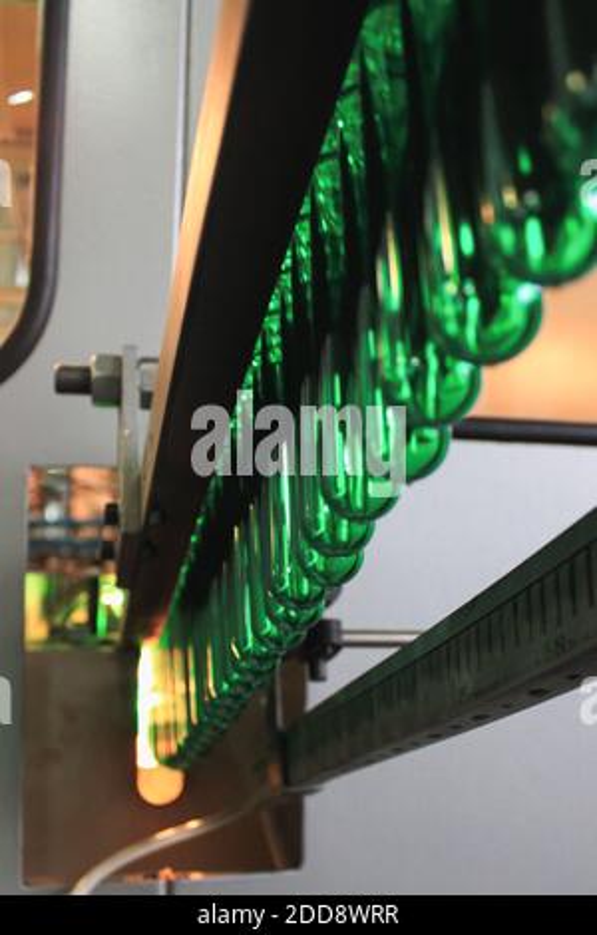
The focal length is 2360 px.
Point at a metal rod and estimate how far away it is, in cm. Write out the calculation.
Pixel: (377, 639)
Opposite edges: (343, 639), (418, 635)
Apparent size = sqrt((418 - 343)^2 + (639 - 635)^2) = 75 px
True size ≈ 4.6 cm
Depth = focal length * true size / apparent size = 2360 * 4.6 / 75 = 144.7 cm
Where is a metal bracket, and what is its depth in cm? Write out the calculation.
Pixel: (128, 400)
Opposite edges: (110, 355), (128, 585)
Apparent size = sqrt((128 - 110)^2 + (585 - 355)^2) = 231 px
True size ≈ 11.7 cm
Depth = focal length * true size / apparent size = 2360 * 11.7 / 231 = 119.5 cm
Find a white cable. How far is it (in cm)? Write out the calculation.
Pixel: (164, 842)
Opposite edges: (70, 892), (271, 794)
Apparent size = sqrt((271 - 70)^2 + (892 - 794)^2) = 224 px
True size ≈ 13.3 cm
Depth = focal length * true size / apparent size = 2360 * 13.3 / 224 = 140.1 cm
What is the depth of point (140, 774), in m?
1.467
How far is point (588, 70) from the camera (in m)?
0.709
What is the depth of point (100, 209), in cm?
156.3
